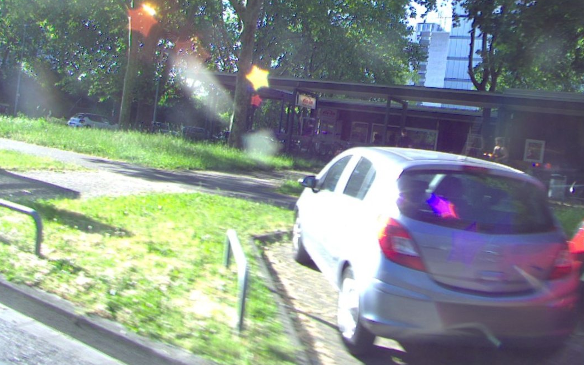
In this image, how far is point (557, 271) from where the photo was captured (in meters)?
3.57

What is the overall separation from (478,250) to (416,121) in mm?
32361

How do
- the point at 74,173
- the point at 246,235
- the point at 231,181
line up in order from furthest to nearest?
the point at 231,181 > the point at 74,173 > the point at 246,235

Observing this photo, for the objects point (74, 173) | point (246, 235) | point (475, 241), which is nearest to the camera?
point (475, 241)

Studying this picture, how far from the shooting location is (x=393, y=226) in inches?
145

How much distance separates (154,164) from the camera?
15.0 meters

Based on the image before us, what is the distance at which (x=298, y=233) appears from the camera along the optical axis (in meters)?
6.42

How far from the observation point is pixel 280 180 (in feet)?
50.5

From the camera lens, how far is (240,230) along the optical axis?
24.5 feet

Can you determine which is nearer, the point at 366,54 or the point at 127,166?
the point at 127,166

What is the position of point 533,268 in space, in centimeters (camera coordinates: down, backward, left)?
(57, -371, -167)

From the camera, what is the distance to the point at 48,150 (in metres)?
16.2

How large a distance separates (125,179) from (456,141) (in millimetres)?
27025

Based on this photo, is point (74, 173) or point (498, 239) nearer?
point (498, 239)

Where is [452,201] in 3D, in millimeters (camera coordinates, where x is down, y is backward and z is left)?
(141, -4193, -1244)

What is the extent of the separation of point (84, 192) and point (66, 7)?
31541mm

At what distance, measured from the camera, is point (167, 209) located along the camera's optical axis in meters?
8.34

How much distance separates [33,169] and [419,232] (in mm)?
9621

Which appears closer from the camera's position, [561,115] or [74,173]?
[74,173]

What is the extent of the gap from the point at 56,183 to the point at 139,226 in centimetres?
414

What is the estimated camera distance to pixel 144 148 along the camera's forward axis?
1689 cm

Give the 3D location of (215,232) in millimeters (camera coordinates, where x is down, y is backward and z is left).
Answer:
(607, -7093, 962)

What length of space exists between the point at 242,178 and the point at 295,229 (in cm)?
798
